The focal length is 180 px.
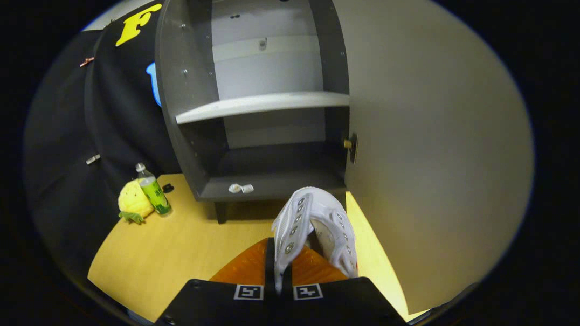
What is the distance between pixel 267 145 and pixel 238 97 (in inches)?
8.49

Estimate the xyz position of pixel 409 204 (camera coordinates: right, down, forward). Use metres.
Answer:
(0.146, 0.056, 0.174)

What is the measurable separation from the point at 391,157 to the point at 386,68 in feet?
0.435

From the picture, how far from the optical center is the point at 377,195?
250mm

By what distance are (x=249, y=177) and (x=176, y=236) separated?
0.960ft

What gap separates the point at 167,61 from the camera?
0.712ft

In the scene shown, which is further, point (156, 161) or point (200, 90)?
point (156, 161)

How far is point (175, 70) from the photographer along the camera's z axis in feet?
0.827

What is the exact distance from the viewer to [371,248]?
322 mm

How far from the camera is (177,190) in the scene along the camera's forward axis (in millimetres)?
604

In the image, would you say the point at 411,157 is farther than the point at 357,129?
No

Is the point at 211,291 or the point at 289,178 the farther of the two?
the point at 289,178

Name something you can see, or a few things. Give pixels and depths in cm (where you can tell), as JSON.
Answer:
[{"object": "open shoe cabinet", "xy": [254, 104], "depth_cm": 28.7}, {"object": "white shoe", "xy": [316, 226]}]

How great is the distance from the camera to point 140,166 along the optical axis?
0.385 metres

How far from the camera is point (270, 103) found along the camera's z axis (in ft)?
0.944

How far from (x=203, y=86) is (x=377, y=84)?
41.5 cm

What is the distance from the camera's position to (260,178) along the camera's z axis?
0.413 meters

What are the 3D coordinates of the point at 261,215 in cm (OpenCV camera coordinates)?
(-7.7, 16.3, 45.7)
